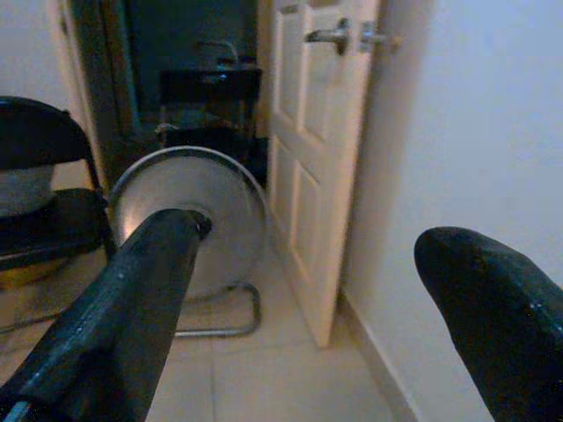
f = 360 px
- Check: the spot at pixel (329, 20) nearer than 160 cm to camera? (yes/no)
- yes
- Which object, the spot at pixel (396, 399) or the spot at pixel (499, 339), has more distance to the camera?
- the spot at pixel (396, 399)
- For this image, determine the depth of the spot at pixel (413, 98).
- 70.9 cm
- What depth does the camera see the spot at pixel (157, 252) at?
- 7.7 cm
- The spot at pixel (292, 21) closer than 300 cm to the lens? (yes/no)
- yes
- The spot at pixel (537, 87) is less than 60 cm from camera, true? (yes/no)
- yes
